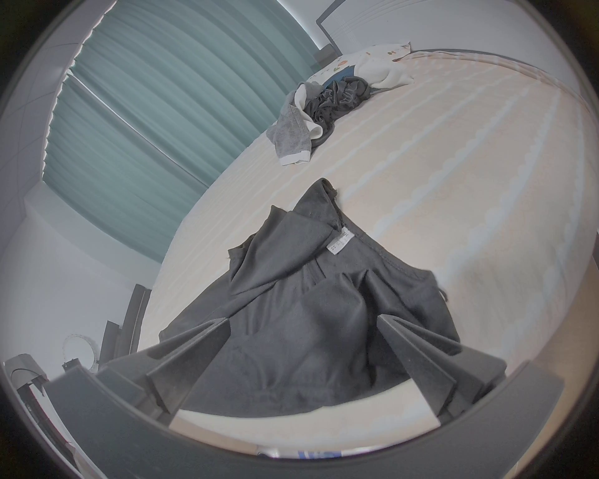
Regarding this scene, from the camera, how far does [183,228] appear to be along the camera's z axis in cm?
105.7

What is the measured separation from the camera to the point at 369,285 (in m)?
0.128

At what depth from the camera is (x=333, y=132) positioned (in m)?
0.349

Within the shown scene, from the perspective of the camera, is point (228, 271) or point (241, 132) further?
point (241, 132)

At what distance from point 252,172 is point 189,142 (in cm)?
126.2

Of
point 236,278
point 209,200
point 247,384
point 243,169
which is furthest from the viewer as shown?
point 209,200

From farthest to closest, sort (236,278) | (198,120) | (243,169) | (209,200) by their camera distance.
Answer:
1. (198,120)
2. (209,200)
3. (243,169)
4. (236,278)

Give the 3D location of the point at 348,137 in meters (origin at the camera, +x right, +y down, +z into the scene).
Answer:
(0.102, -0.211, 0.294)

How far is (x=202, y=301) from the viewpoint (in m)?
0.303

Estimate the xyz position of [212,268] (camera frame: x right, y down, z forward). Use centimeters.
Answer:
(-21.1, 7.0, 36.1)

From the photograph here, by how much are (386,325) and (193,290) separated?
0.451 meters

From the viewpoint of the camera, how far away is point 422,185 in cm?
15.1

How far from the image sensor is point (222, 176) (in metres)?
1.024

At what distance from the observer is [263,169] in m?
0.498

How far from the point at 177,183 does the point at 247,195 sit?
157.8 cm

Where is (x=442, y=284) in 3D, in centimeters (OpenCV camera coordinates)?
(11.4, 3.5, 10.0)

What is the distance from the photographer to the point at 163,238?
6.025ft

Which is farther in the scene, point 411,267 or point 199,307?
point 199,307

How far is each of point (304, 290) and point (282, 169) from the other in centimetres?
33.0

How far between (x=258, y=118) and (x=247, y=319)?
5.362ft

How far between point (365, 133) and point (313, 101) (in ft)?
0.616

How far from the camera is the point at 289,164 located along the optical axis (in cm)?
39.0

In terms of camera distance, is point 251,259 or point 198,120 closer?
point 251,259
